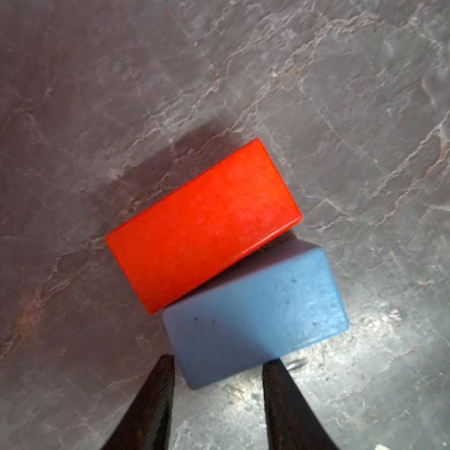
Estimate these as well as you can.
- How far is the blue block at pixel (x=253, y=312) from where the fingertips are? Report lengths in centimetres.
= 2.8
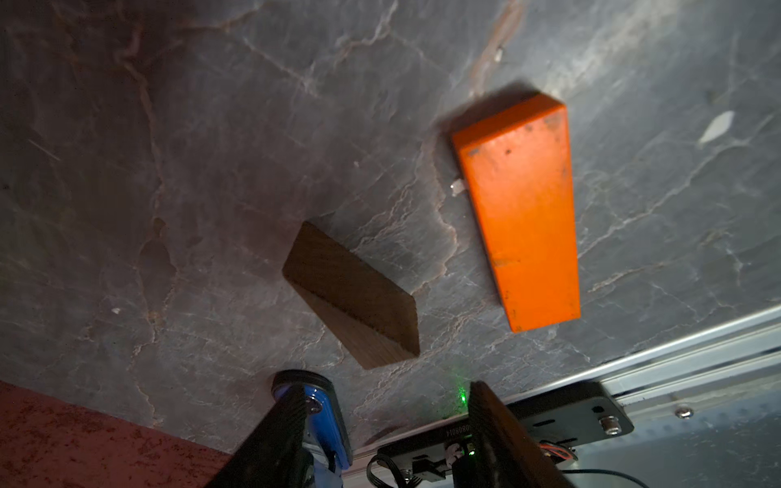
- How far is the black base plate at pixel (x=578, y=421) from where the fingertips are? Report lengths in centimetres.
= 18.4
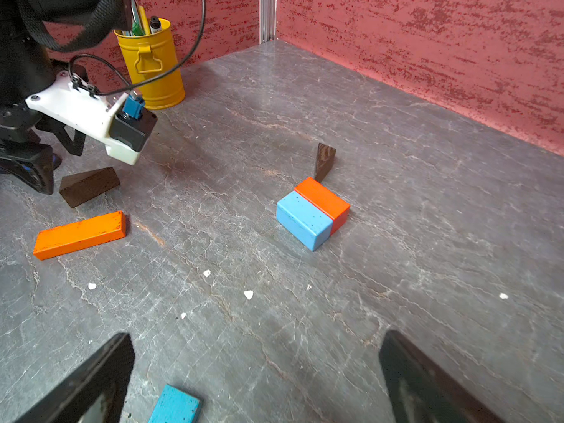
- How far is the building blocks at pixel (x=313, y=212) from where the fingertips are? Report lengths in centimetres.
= 19.8
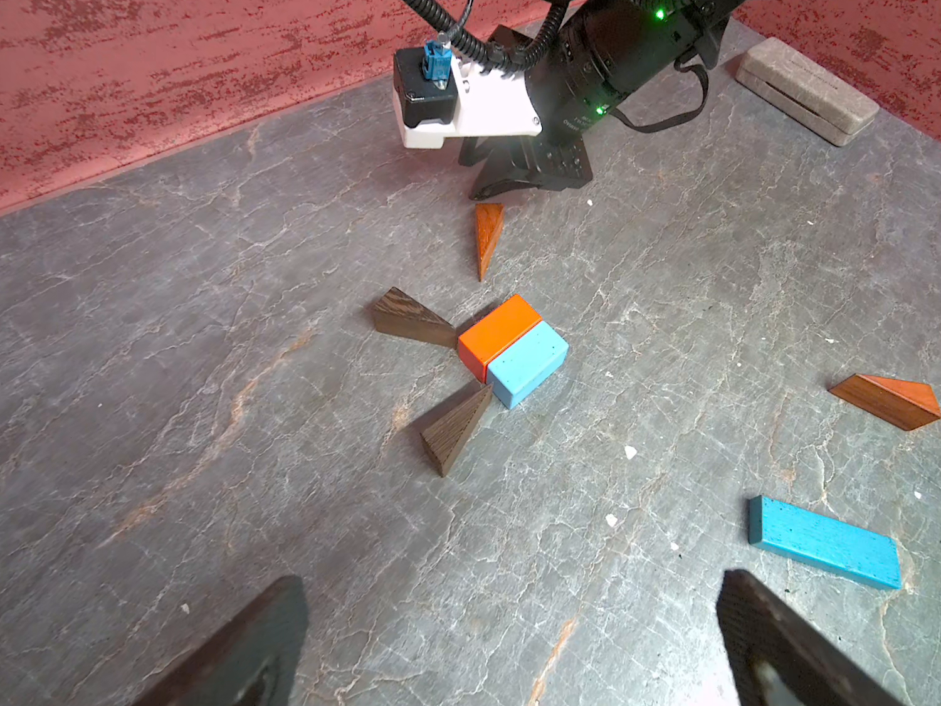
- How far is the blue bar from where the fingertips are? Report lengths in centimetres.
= 28.0
